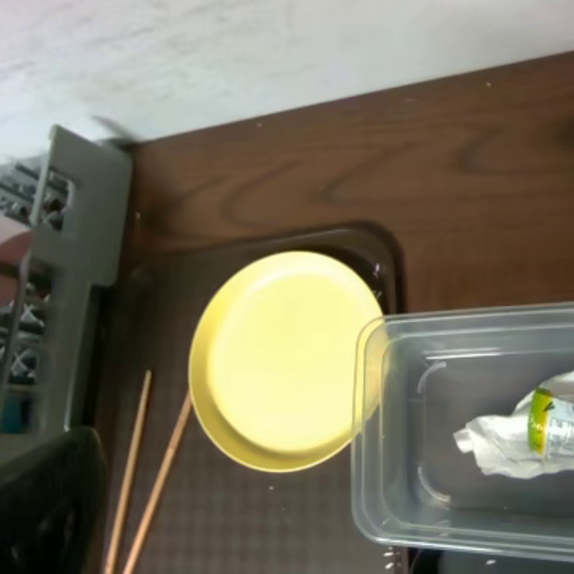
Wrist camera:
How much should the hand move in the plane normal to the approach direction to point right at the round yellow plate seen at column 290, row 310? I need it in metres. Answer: left: 0.058 / down: 0.143
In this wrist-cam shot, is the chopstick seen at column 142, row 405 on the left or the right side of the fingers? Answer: left
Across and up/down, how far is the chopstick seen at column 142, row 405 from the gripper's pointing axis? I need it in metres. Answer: left: 0.201 / down: 0.236
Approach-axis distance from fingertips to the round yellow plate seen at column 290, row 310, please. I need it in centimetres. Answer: 34.2
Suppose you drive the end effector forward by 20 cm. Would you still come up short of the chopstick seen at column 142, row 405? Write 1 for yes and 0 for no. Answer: 1
